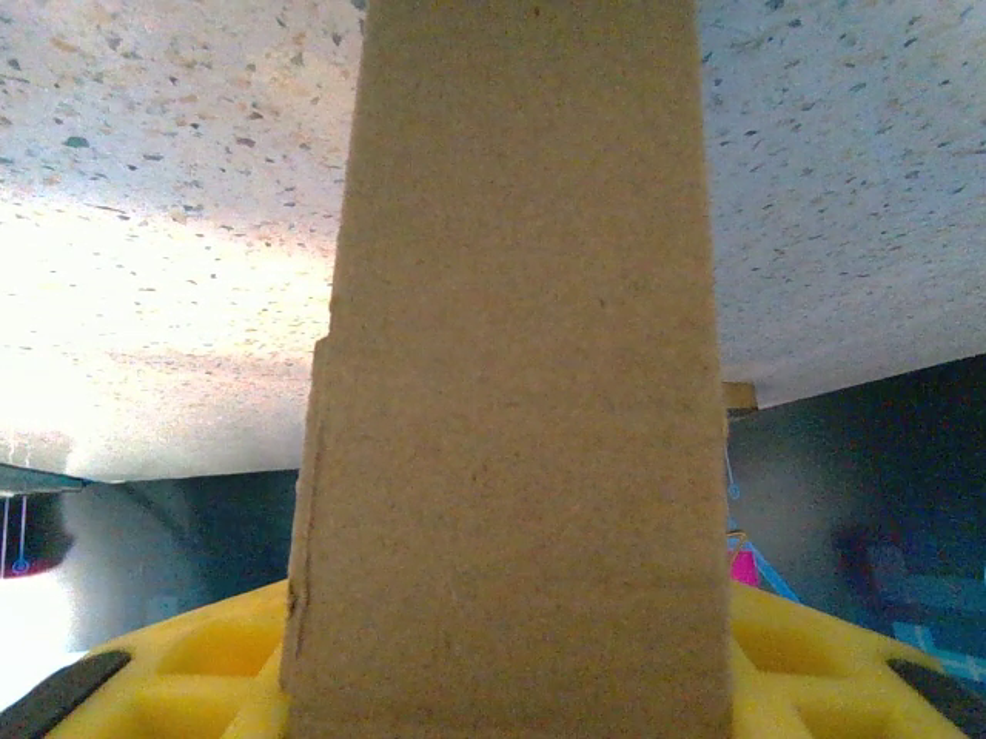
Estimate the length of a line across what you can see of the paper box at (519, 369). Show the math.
True size ≈ 4.1 cm
Edge pixels: (313, 369), (718, 369)
Apparent size = 718 − 313 = 405 px
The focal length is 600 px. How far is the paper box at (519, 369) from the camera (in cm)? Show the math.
Depth = focal length × true size ÷ apparent size = 600 × 4.1 ÷ 405 = 6.1 cm
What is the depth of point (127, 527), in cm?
76.5
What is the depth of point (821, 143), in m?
0.132
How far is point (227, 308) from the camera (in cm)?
19.4
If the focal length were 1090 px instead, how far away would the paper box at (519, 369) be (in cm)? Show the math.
Depth = focal length × true size ÷ apparent size = 1090 × 4.1 ÷ 405 = 11.0 cm
